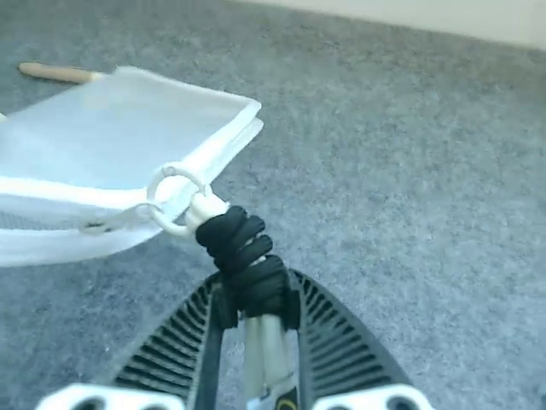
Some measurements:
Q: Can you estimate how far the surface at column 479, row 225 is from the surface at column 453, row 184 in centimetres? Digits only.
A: 4.0
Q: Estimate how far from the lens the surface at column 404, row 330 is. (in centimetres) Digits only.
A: 23.5
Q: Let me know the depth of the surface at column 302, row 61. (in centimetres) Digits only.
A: 39.3
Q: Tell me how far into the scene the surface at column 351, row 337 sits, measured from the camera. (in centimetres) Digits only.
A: 9.4
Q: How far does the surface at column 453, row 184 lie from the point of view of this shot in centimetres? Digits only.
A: 31.2
